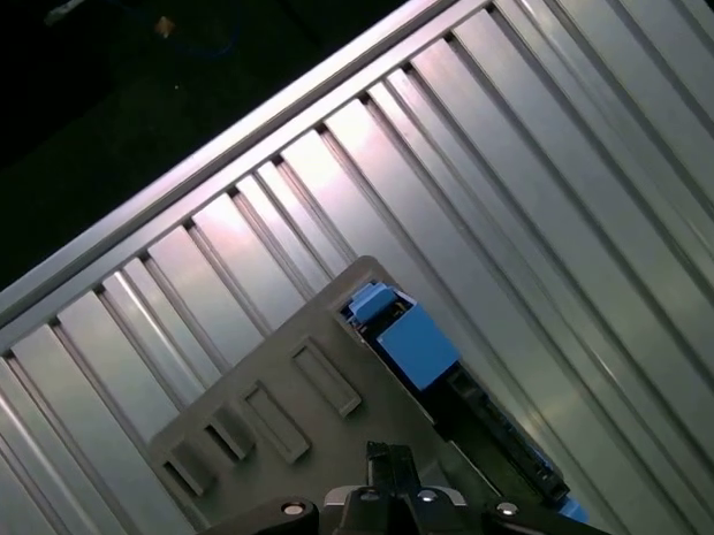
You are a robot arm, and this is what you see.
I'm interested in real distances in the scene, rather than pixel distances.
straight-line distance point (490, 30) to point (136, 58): 1096 millimeters
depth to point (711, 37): 344 millimeters
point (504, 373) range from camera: 329 millimeters
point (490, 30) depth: 342 millimeters
